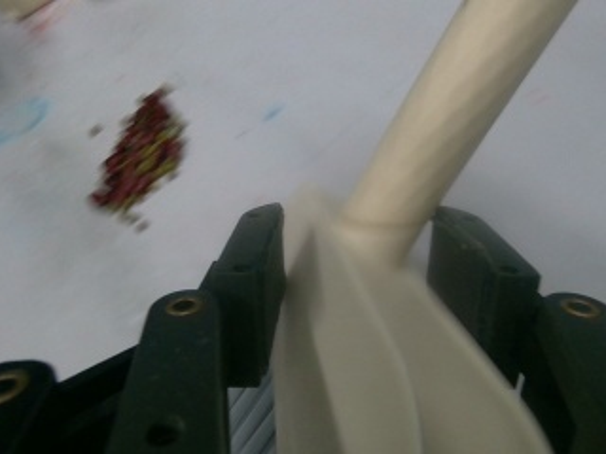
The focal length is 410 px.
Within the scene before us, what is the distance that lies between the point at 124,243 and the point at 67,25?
26.9cm

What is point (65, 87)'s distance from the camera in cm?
32.2

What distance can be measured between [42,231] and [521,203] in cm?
25.5

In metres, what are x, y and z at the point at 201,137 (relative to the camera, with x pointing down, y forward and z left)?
(-0.054, 0.248, 0.060)

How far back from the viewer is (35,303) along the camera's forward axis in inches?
8.55

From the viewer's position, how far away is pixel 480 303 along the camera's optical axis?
0.078 m

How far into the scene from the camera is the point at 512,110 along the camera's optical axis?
19.6cm

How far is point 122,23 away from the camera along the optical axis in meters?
0.351

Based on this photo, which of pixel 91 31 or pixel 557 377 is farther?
pixel 91 31

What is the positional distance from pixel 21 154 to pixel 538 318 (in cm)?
32.9

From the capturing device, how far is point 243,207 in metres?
0.212

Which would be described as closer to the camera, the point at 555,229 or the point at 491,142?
the point at 555,229

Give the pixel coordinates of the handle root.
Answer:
(379,235)

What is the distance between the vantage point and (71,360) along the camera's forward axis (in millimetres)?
194

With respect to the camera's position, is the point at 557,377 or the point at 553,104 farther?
the point at 553,104

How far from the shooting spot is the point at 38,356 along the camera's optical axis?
7.86 inches

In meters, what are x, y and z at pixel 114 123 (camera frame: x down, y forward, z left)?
(-0.068, 0.279, 0.124)

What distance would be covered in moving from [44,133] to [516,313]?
324 mm
